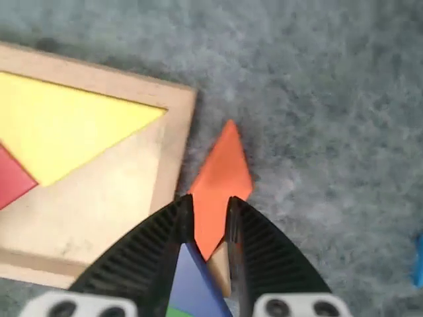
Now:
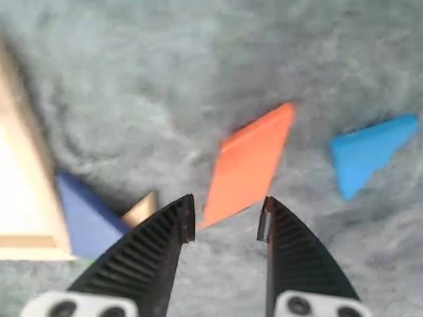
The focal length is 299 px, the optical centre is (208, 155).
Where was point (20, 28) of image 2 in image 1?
[214, 85]
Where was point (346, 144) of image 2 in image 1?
out of view
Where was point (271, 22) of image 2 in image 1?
[411, 134]
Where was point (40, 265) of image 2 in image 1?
hidden
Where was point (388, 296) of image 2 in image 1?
out of view
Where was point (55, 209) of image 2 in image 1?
hidden
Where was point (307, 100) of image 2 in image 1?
[413, 197]
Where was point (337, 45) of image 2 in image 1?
out of view
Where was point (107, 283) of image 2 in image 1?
on the gripper
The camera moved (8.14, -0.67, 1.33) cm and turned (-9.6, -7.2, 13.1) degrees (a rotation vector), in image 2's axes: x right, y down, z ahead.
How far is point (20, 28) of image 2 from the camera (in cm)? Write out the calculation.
In image 1: (214, 85)
Lens distortion: small
Without the rotation = (214, 85) rotated by (9.6, 7.2, -13.1) degrees = (230, 25)
Disparity in x = 230 - 20 = 210 px
Pixels from centre = 230 - 208 = 22 px
Depth = (focal length · move right - pixels from centre · move ahead) / disparity = (299 · 8.14 - 22 · 1.33) / 210 = (2433.86 - 29.26) / 210 = 2404.6 / 210 = 11.5 cm
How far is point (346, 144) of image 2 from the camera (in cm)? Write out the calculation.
In image 1: out of view, so can't triangulate
Depth ≈ 13.0 cm
